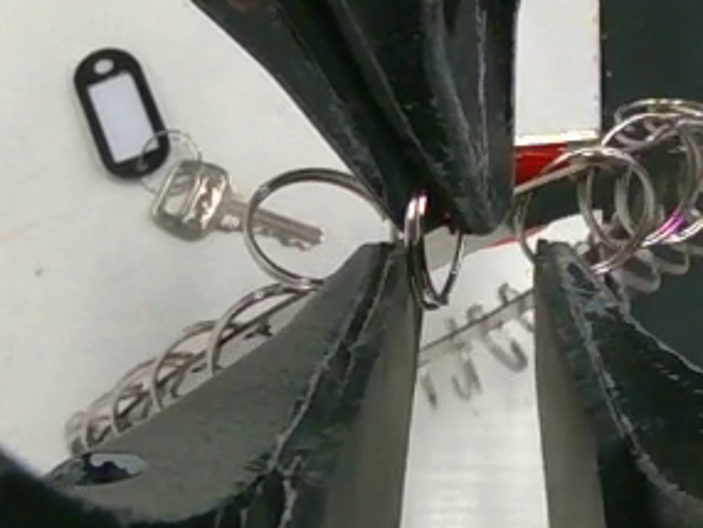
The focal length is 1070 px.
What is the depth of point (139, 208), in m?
0.333
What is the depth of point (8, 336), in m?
0.315
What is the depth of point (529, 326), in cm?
32.7
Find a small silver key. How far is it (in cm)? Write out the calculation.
Pixel: (196, 210)
Edge pixels: (164, 186), (309, 248)
Apparent size = √((309 − 164)² + (248 − 186)²) = 158 px
Actual size ≈ 5.0 cm
Distance = focal length × actual size ÷ apparent size = 1070 × 5.0 ÷ 158 = 33.9 cm
